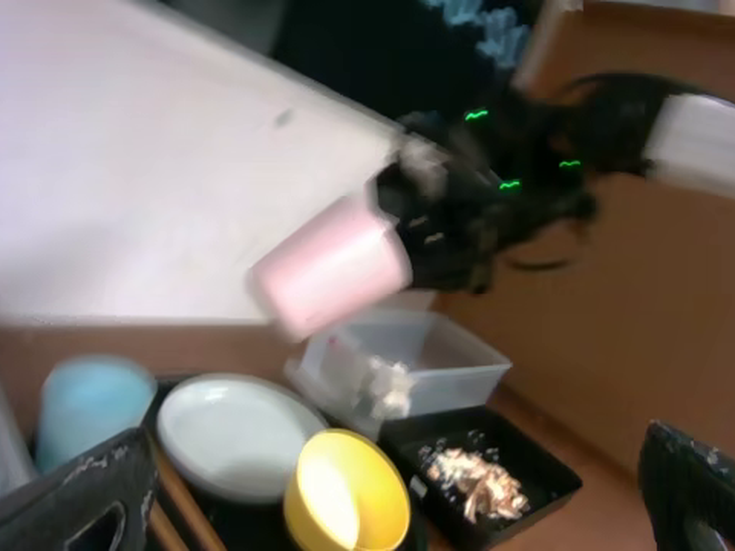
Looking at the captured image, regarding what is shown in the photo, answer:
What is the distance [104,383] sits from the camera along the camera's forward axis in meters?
0.436

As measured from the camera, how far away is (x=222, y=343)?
0.756 metres

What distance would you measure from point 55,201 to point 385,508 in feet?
1.595

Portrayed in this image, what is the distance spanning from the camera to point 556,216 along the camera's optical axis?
1.321ft

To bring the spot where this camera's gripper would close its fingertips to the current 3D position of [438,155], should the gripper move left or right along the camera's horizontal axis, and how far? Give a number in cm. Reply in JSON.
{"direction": "right", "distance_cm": 5.8}

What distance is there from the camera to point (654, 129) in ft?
1.151

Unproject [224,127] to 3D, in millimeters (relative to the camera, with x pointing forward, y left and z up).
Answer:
(666, 187, 194)

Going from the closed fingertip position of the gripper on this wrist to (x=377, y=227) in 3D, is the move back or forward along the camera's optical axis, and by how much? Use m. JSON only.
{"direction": "forward", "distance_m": 0.251}

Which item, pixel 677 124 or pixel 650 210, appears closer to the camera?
pixel 677 124

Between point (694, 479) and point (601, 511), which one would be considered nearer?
point (694, 479)

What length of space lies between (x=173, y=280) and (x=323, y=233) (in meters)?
0.439

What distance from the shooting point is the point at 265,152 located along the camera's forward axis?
0.724 m

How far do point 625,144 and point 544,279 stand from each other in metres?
0.616

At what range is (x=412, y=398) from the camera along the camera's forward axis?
65.7 centimetres

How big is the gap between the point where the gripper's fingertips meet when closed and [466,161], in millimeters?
372

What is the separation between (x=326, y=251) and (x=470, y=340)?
0.640 metres

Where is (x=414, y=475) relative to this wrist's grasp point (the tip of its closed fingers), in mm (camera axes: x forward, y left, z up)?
(467, -48, -193)

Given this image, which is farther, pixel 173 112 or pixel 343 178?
pixel 343 178

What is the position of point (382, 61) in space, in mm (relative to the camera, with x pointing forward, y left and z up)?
(875, -27, 376)

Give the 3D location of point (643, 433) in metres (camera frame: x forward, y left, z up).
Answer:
(0.810, -0.470, -0.270)

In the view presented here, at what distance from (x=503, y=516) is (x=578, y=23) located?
0.968m

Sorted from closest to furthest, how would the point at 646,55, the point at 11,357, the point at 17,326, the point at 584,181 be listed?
the point at 584,181
the point at 11,357
the point at 17,326
the point at 646,55

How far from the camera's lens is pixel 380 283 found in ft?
1.164

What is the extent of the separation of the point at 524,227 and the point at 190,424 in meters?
0.399

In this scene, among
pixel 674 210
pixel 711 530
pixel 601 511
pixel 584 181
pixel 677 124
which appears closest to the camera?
pixel 711 530

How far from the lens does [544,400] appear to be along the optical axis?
3.024 ft

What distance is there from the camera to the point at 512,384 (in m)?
0.968
